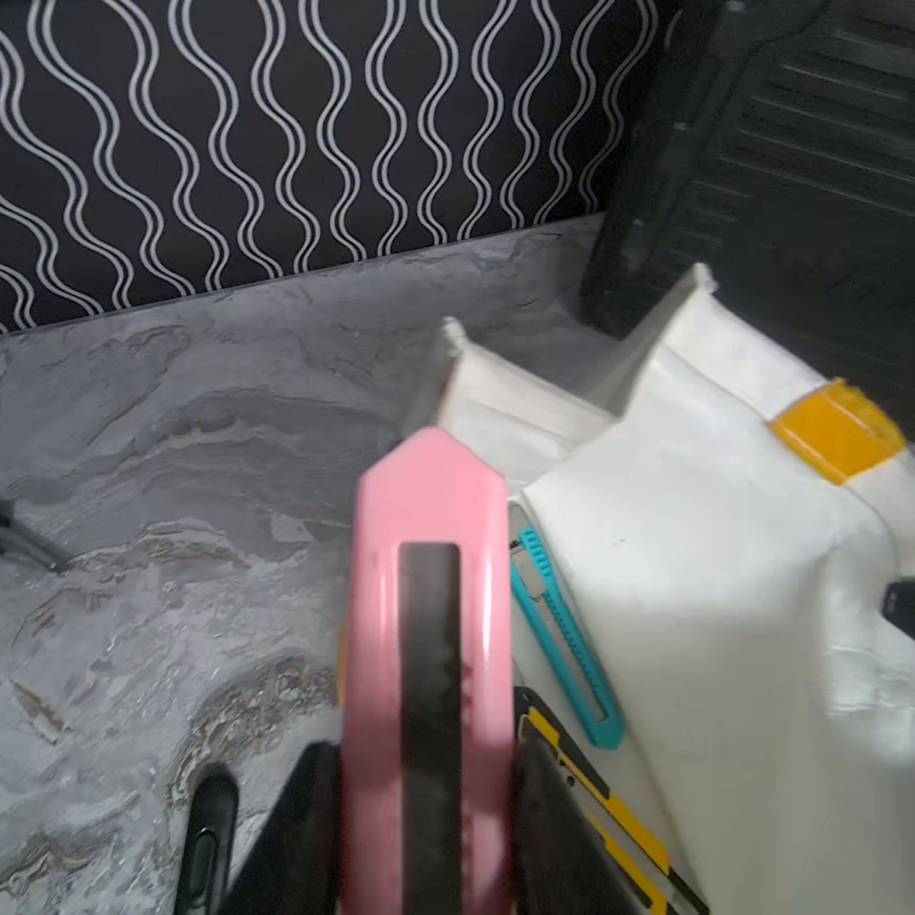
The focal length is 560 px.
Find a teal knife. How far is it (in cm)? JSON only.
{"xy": [567, 634], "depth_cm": 38.3}
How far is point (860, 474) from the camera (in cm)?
23.4
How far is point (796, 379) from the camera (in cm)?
22.4
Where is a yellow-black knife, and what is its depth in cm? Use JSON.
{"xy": [613, 819], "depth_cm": 34.0}
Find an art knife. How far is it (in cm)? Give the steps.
Location: (431, 504)
Opposite edges: (342, 709), (513, 708)
Size in the image = sqrt((513 - 342)^2 + (709 - 708)^2) = 171 px
Actual size ≈ 2.6 cm
Distance = focal length * actual size / size in the image = 560 * 2.6 / 171 = 8.5 cm
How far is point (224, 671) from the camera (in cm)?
37.3
